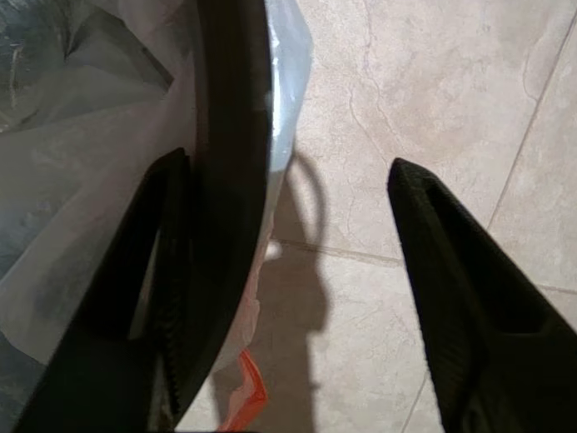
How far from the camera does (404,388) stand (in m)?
0.530

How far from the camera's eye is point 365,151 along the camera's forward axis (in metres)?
0.428

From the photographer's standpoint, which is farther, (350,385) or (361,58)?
(350,385)

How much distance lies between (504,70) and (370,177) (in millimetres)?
133

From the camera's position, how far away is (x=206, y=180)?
0.365 ft

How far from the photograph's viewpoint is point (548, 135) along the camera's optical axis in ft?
1.512

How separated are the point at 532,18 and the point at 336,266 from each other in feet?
0.807

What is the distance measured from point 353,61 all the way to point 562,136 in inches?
7.86

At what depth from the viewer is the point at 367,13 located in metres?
0.385

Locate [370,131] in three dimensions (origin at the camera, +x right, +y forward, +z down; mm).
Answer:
(62, 421, -66)

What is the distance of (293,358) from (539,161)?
0.890ft

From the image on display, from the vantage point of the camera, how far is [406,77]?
0.411 m

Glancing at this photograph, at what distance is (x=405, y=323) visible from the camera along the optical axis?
501 millimetres

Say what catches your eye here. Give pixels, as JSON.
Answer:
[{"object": "ring", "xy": [225, 59]}]

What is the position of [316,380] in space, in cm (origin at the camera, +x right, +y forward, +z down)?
(2.4, 50.3, 14.9)

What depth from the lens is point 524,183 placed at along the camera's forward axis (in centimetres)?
47.3
